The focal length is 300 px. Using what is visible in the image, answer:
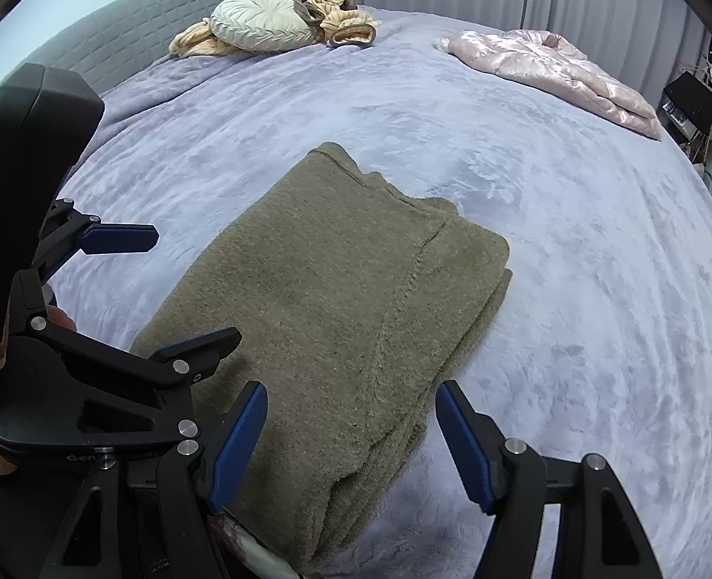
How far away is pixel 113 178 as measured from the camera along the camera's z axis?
40.2 cm

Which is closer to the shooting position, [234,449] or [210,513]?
[210,513]

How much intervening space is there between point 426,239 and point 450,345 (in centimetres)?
9.2

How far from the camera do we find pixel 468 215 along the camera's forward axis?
0.928 ft

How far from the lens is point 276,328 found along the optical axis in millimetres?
178

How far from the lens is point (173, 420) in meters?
0.083

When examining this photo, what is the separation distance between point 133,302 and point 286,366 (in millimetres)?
207

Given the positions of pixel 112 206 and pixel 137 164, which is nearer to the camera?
pixel 112 206

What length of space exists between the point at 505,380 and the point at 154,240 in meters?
0.262

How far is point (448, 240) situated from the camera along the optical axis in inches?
8.19

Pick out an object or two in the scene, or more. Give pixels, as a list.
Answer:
- grey headboard [127, 37]

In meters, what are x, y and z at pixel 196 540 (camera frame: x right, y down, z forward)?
(-0.033, 0.051, 0.040)

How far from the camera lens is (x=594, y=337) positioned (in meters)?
0.201

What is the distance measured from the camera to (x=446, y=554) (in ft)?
0.447

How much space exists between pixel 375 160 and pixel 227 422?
325 mm

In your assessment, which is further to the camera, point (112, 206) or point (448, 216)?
point (112, 206)

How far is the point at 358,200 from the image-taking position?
9.94 inches

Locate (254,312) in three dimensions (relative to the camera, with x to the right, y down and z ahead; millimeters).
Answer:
(-63, 14, 180)
